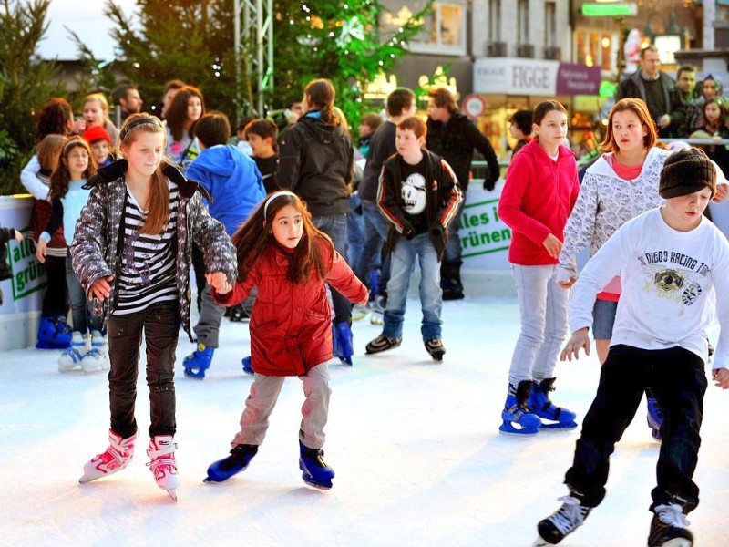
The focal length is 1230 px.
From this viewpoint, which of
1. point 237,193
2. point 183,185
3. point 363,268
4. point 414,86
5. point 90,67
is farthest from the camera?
point 414,86

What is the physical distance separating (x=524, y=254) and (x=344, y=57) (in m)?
8.36

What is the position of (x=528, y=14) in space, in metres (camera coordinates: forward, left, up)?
(39.41, -5.26, 8.28)

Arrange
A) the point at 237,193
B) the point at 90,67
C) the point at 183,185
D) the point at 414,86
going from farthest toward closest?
1. the point at 414,86
2. the point at 90,67
3. the point at 237,193
4. the point at 183,185

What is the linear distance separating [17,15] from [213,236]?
6.24 meters

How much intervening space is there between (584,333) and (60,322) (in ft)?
16.8

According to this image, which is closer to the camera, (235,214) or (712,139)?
(235,214)

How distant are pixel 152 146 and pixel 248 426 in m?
1.12

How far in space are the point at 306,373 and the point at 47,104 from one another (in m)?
4.88

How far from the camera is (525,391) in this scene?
224 inches

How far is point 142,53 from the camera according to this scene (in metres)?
12.9

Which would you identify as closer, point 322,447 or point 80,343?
point 322,447

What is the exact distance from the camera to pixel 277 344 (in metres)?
4.62

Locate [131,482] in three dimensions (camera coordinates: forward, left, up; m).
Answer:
(4.75, 0.90, -0.80)

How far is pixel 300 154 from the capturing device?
764 cm

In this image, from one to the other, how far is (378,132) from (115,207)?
4672 mm

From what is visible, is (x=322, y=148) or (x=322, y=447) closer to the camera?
(x=322, y=447)

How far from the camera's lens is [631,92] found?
37.1ft

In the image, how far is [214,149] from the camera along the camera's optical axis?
7273 mm

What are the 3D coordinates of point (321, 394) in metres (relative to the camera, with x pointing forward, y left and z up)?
(4.60, 0.16, -0.45)

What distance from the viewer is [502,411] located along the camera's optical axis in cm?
584

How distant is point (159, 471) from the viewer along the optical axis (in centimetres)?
448

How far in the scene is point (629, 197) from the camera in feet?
16.9
